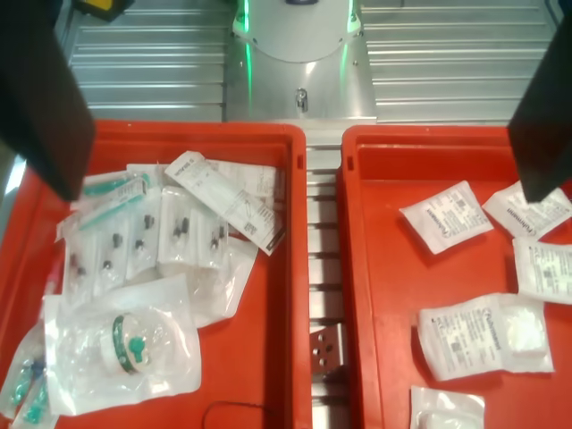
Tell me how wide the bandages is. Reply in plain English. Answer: About 8 centimeters, judging by the image.
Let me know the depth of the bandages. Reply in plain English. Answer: 62 centimeters from the camera.
